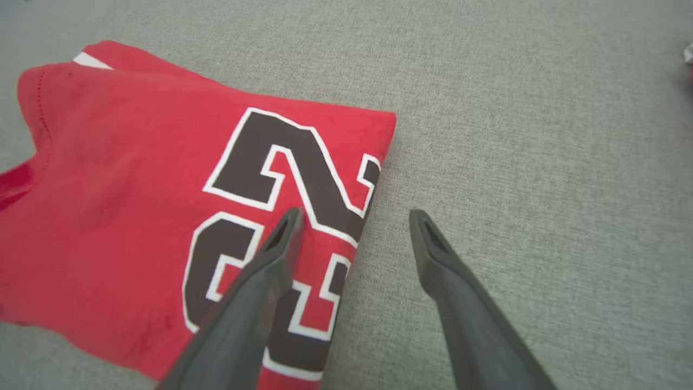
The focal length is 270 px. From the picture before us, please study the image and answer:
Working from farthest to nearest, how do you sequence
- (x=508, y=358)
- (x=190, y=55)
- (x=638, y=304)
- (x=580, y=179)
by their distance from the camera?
(x=190, y=55), (x=580, y=179), (x=638, y=304), (x=508, y=358)

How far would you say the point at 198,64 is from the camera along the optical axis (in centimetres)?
20.9

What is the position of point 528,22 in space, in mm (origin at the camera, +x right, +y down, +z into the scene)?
(137, -130, 194)

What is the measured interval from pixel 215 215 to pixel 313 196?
3.8 centimetres

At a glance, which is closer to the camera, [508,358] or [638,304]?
[508,358]

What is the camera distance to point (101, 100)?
0.123m

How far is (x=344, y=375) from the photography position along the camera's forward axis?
0.114 metres

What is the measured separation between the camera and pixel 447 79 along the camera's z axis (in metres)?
0.171

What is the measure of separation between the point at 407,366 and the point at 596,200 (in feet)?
0.400

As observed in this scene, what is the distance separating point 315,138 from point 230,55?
5.79 inches

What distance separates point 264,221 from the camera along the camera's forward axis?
0.102 m

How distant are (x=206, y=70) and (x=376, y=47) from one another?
13.1cm

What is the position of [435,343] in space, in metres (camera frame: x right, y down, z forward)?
(0.038, 0.063, 0.114)

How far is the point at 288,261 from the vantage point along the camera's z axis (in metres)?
0.084

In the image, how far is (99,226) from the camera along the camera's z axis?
0.371 feet

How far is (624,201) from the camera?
0.418ft

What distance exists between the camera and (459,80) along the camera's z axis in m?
0.170

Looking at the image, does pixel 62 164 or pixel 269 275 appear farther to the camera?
pixel 62 164

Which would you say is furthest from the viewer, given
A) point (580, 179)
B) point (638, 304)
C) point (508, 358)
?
point (580, 179)

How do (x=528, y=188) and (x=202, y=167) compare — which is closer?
(x=202, y=167)

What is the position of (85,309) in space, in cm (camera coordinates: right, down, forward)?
(-10.6, 4.6, 10.4)

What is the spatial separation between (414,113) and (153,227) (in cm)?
14.6

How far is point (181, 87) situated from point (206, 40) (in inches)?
5.26
